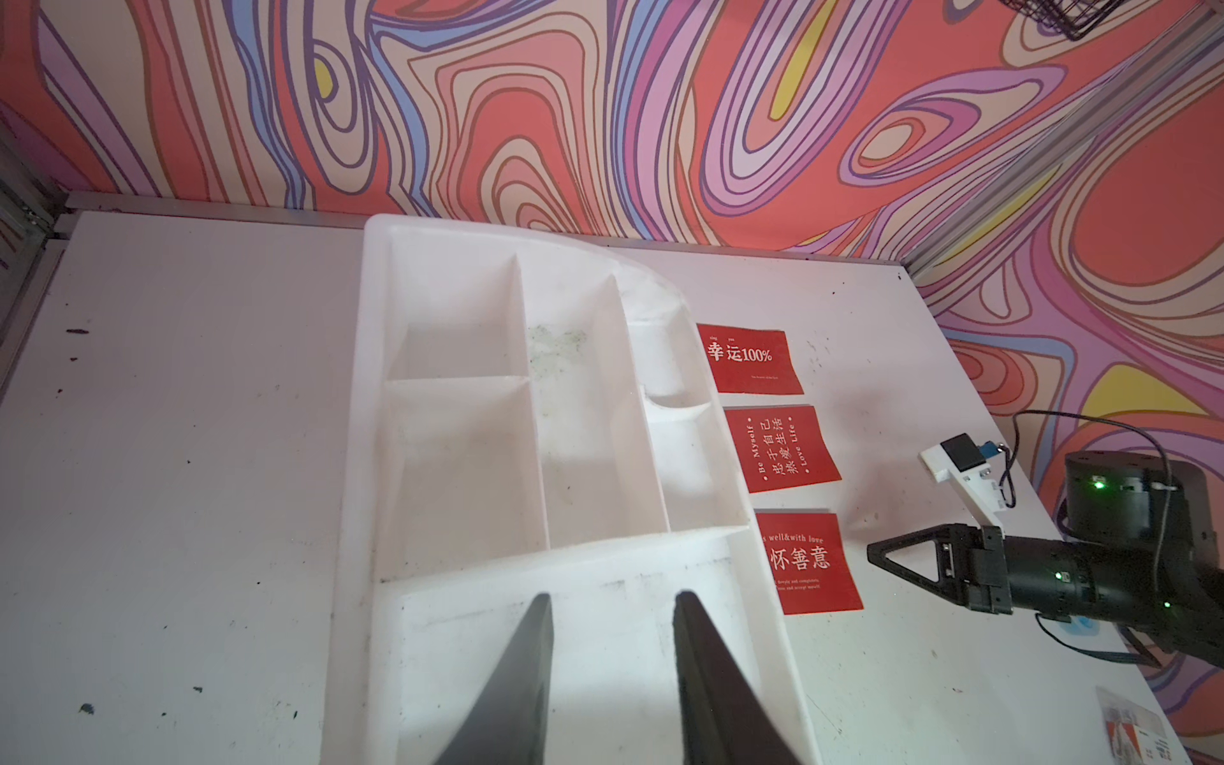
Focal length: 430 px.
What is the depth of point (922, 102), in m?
0.550
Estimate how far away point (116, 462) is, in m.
0.324
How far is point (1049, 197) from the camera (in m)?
0.647
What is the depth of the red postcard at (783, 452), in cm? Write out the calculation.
True size ≈ 9.5 cm
Endpoints: (777, 407), (789, 487)
Size in the image = √((789 − 777)² + (487 − 407)²) = 81 px
Distance from the camera = focal length × true size ÷ size in the image = 430 × 9.5 ÷ 81 = 50.4 cm
